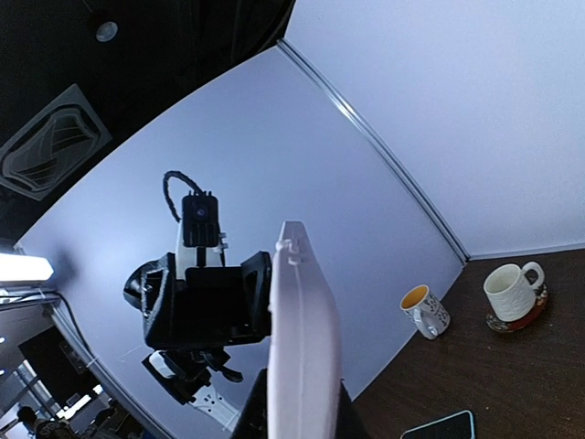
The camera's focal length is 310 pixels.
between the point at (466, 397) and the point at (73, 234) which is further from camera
Between the point at (466, 397) and the point at (73, 234), the object deeper in the scene is the point at (73, 234).
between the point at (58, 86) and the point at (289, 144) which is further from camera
Between the point at (58, 86) and the point at (289, 144), the object deeper in the scene is the point at (58, 86).
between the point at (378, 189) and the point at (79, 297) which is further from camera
Between the point at (378, 189) and the point at (79, 297), the object deeper in the scene is the point at (378, 189).
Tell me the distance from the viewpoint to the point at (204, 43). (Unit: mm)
The point at (204, 43) has a depth from the camera of 2491 mm.
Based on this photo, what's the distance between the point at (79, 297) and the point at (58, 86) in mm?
In the real scene, the point at (79, 297) and the point at (58, 86) are separated by 1750 mm, point to point.
